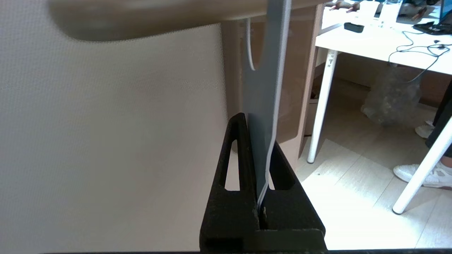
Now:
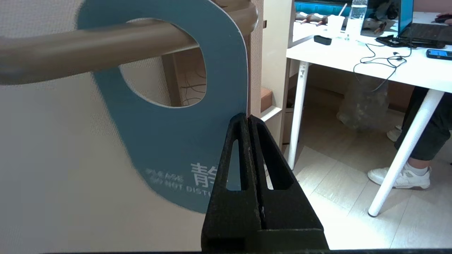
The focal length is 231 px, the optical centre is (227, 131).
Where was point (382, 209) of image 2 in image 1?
[408, 207]
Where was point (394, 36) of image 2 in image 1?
[435, 23]
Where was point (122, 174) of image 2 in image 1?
[168, 152]
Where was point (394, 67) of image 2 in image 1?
[436, 56]
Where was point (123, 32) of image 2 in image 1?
out of view
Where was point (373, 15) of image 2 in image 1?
[411, 0]
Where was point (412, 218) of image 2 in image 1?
[442, 218]
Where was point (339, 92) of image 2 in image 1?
[364, 84]
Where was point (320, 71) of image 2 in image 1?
[345, 62]
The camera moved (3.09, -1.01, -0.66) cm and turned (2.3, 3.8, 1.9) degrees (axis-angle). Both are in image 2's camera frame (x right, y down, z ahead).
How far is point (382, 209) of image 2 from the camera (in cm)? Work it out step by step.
Same point in image 1: (408, 207)
Lens distortion: small
With the camera's turn undone = (408, 207) rotated by (-2.3, -3.8, -1.9) degrees = (389, 208)
Parallax in x = 389 - 382 = 7 px, too small to triangulate
Estimated depth ~ 116.4 cm
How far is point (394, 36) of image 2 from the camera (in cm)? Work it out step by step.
Same point in image 1: (435, 23)
Lens distortion: small
With the camera's turn undone = (435, 23) rotated by (-2.3, -3.8, -1.9) degrees = (402, 33)
Parallax in x = 402 - 394 = 8 px, too small to triangulate
Estimated depth ~ 104.2 cm
